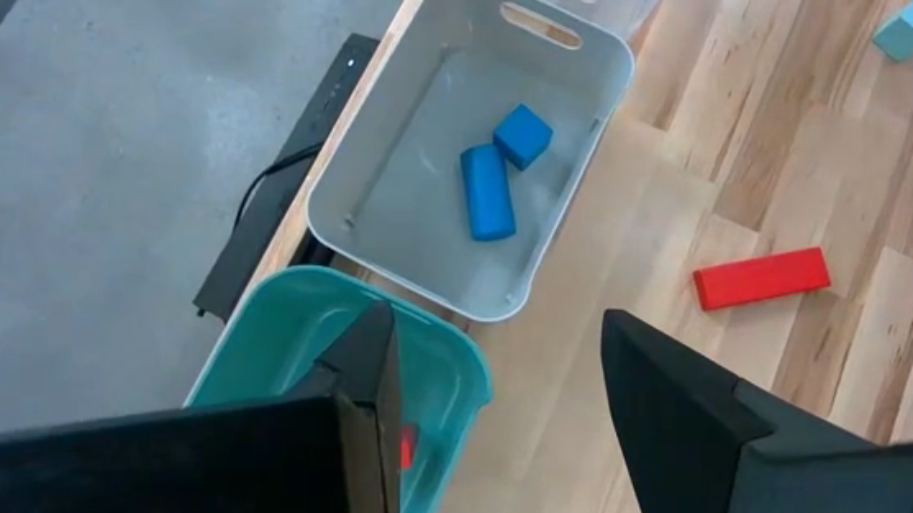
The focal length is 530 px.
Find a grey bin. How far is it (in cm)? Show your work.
Location: (443, 43)
Opposite edges: (367, 92), (575, 193)
Apparent size = sqrt((575 - 367)**2 + (193 - 92)**2) = 231 px
Real size ~ 15.3 cm
Depth = focal length * real size / apparent size = 530 * 15.3 / 231 = 35.1 cm
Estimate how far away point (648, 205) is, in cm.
38.6
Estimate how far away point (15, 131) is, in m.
1.268
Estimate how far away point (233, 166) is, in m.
1.270
